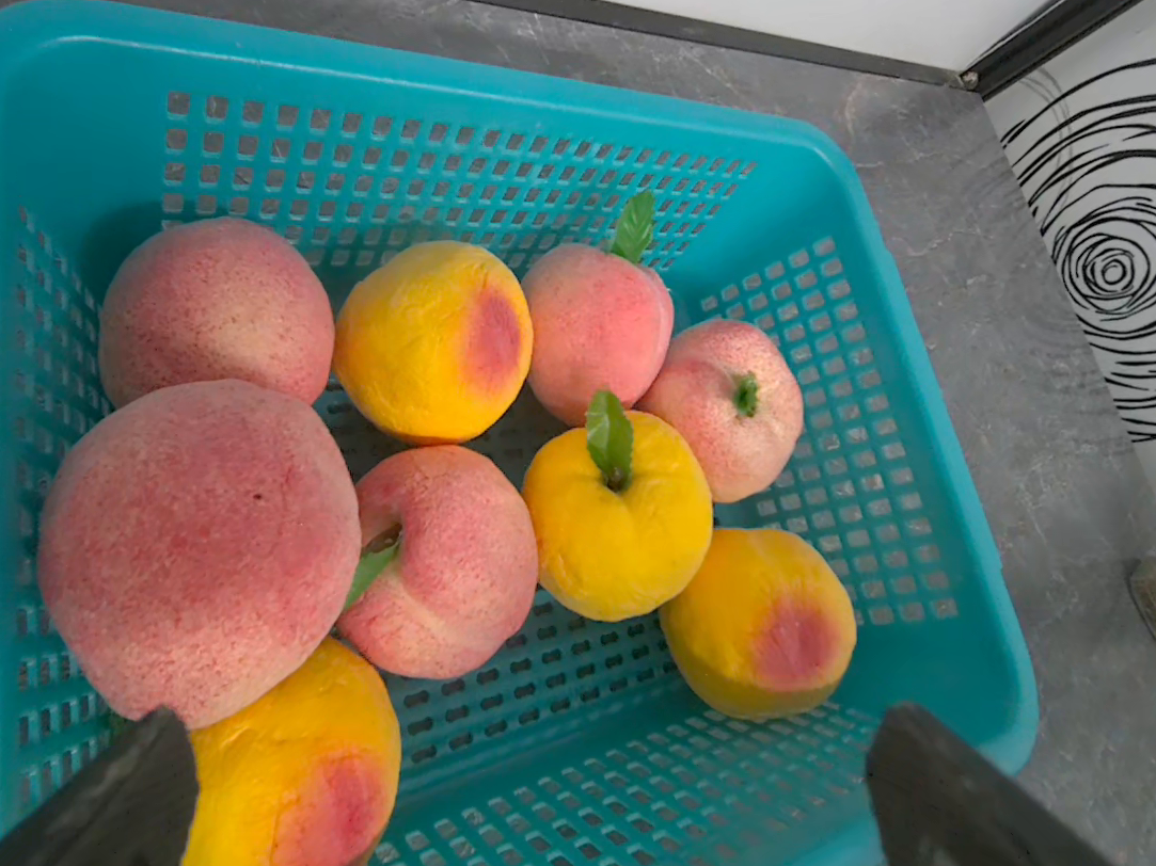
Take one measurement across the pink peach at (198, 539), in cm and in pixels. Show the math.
True span ≈ 7.0 cm
Opposite edges: (120, 410), (281, 677)
Apparent span = √((281 - 120)² + (677 - 410)²) = 312 px
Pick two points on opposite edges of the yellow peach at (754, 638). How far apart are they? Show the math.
True span ≈ 7.1 cm
Opposite edges: (711, 704), (814, 551)
Apparent span = √((814 - 711)² + (704 - 551)²) = 184 px
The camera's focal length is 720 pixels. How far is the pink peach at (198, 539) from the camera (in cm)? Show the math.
Distance = focal length × true span / apparent span = 720 × 7.0 / 312 = 16.2 cm
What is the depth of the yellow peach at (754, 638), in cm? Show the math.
Distance = focal length × true span / apparent span = 720 × 7.1 / 184 = 27.8 cm
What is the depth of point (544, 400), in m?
0.311
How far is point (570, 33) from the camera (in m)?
0.444
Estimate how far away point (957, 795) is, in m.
0.077
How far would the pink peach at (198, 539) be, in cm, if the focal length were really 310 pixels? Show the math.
Distance = focal length × true span / apparent span = 310 × 7.0 / 312 = 7.0 cm
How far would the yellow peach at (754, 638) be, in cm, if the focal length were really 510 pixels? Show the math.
Distance = focal length × true span / apparent span = 510 × 7.1 / 184 = 19.7 cm
